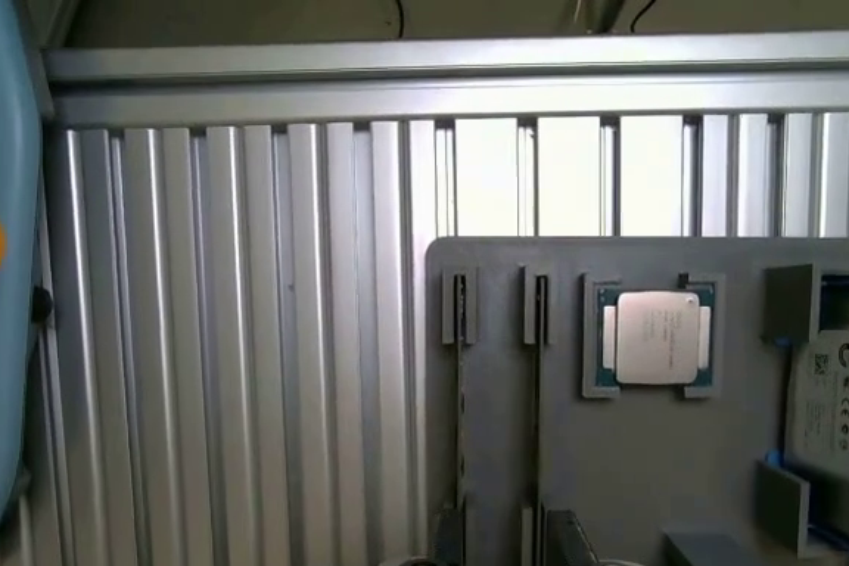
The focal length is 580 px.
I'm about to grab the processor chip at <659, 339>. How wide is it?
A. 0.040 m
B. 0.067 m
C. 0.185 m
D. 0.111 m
A
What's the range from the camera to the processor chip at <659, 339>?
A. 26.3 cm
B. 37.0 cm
A
